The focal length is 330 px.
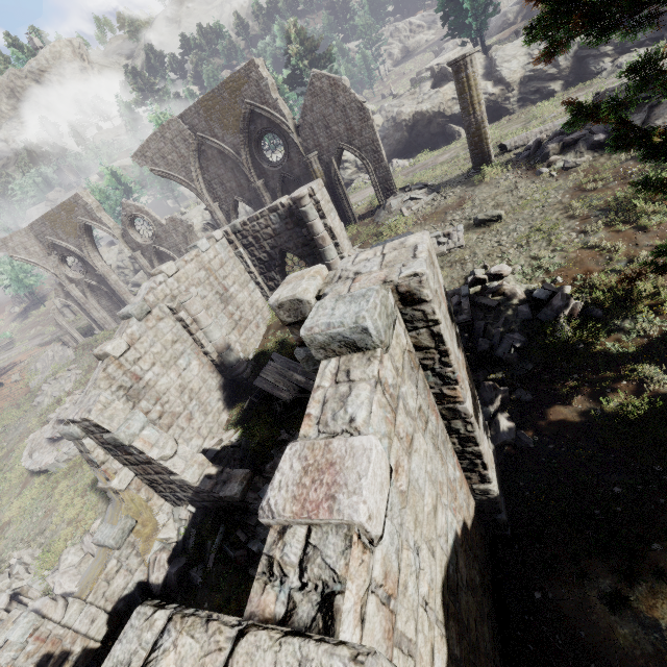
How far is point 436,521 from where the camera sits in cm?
348

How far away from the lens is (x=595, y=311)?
852 cm

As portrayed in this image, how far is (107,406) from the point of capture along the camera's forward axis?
875 cm

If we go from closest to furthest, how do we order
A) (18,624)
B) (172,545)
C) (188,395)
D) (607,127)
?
1. (18,624)
2. (172,545)
3. (188,395)
4. (607,127)

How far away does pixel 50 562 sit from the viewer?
12414 mm

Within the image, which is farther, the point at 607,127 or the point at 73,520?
the point at 73,520

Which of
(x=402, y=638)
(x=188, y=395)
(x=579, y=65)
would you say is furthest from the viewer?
(x=579, y=65)

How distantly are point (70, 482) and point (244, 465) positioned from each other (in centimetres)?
1131

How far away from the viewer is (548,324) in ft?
27.4

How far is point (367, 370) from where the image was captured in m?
2.86

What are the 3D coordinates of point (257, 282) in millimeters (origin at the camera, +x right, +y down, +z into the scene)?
(-3788, -2534, 16719)

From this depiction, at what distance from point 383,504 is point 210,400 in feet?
39.3

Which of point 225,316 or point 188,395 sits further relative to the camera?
point 225,316

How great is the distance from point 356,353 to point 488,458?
12.6 feet

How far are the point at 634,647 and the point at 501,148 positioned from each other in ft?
64.2

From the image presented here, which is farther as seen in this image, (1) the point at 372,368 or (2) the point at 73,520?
(2) the point at 73,520

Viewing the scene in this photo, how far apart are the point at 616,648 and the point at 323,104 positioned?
21.0 m

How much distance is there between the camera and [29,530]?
14875mm

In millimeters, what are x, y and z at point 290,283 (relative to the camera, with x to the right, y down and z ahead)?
(-597, -684, 4605)

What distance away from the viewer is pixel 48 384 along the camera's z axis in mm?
25516

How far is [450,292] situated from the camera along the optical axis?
1030cm

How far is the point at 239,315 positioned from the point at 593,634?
14.3 metres

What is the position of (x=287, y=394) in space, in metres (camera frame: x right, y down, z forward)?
(-1.69, 2.22, 12.12)
